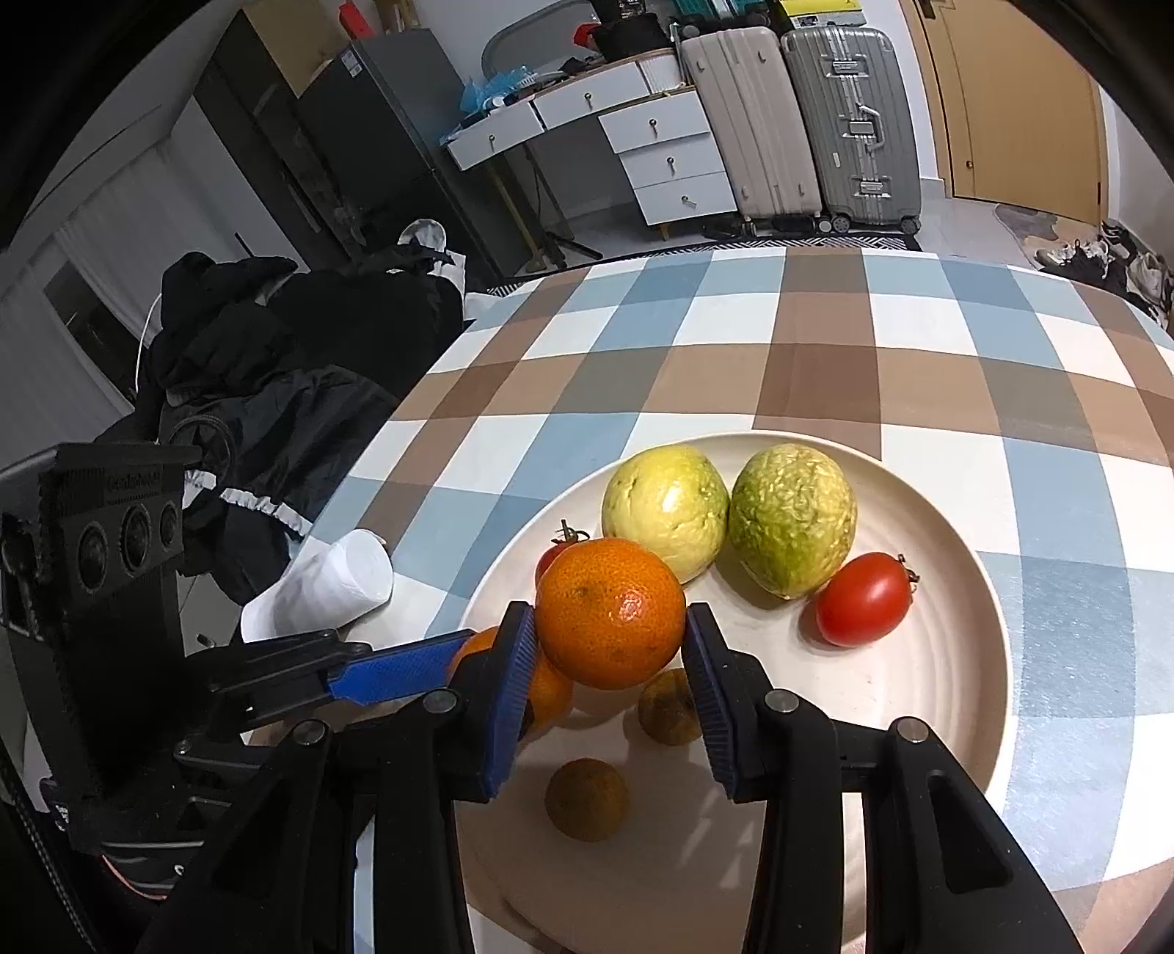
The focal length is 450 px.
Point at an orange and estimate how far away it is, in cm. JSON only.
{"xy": [609, 604], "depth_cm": 10.7}
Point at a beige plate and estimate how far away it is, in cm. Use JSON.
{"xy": [670, 882], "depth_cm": 10.8}
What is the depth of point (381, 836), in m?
0.044
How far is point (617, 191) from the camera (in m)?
1.695
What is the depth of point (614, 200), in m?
1.738
